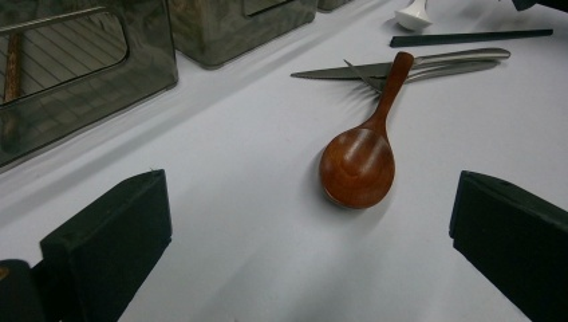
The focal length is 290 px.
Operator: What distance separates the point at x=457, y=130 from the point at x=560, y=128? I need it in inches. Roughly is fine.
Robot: 4 inches
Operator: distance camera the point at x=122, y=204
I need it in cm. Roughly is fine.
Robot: 7 centimeters
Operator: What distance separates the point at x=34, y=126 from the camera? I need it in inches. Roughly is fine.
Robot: 6 inches
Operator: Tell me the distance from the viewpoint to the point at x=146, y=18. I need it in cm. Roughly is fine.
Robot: 16 centimeters
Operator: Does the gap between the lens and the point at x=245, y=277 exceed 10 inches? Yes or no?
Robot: no
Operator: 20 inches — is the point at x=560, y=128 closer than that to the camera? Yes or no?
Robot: yes
